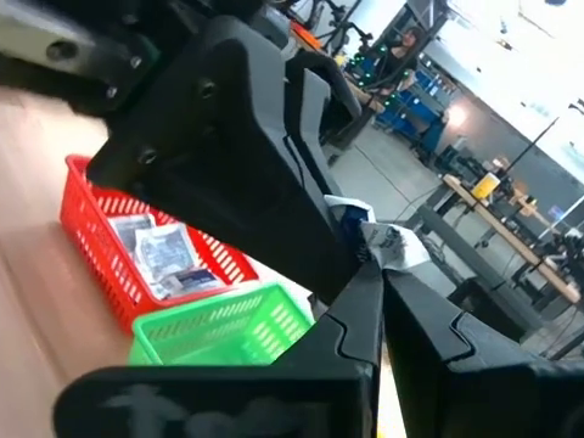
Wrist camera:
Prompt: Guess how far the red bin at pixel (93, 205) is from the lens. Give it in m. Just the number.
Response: 0.291

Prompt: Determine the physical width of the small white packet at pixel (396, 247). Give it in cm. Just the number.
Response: 1.2

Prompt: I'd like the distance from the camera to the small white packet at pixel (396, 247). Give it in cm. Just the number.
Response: 10.4

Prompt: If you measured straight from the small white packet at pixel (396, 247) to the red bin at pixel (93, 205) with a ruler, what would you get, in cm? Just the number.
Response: 27.7

